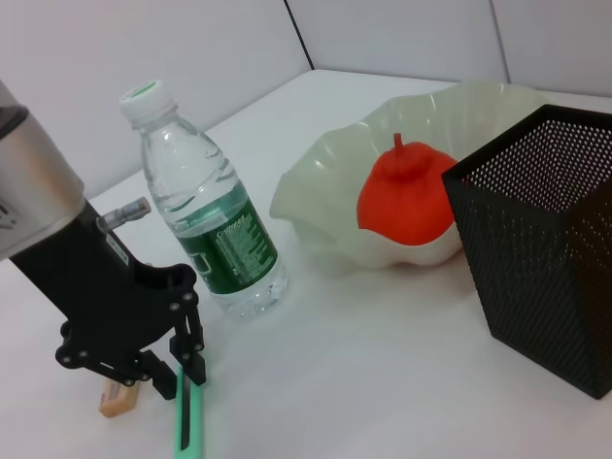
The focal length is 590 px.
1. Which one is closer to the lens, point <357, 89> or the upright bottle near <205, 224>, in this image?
the upright bottle near <205, 224>
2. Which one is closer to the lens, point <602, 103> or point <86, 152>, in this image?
point <602, 103>
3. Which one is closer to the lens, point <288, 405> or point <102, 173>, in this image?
point <288, 405>
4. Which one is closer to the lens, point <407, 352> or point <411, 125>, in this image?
point <407, 352>
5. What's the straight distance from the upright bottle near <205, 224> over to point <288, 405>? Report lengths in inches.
~5.1 inches
